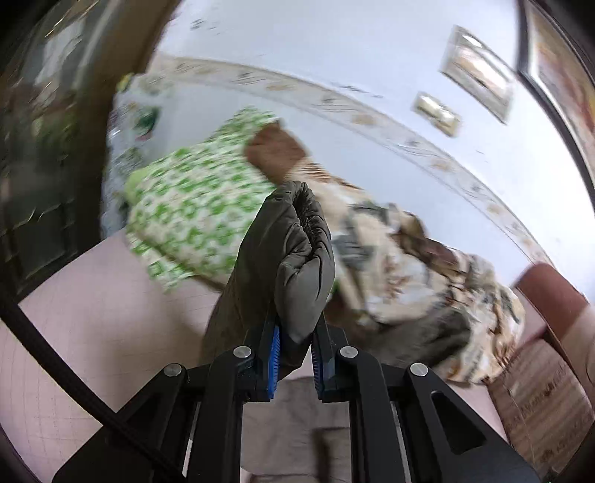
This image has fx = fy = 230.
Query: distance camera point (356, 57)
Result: 53.0 centimeters
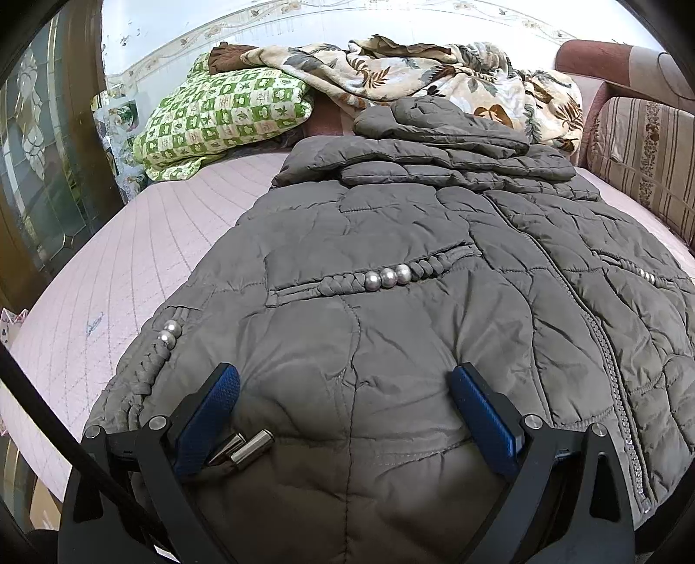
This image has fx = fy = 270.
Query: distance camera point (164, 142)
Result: 49.2 centimeters
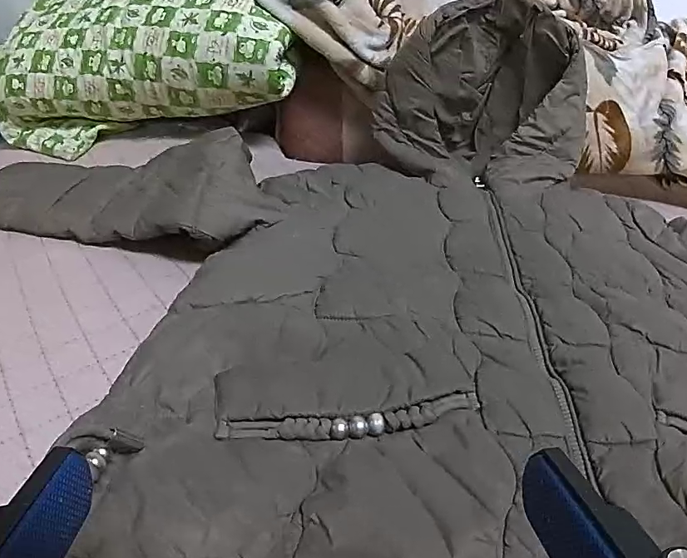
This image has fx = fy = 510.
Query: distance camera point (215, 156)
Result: 47.4 centimeters
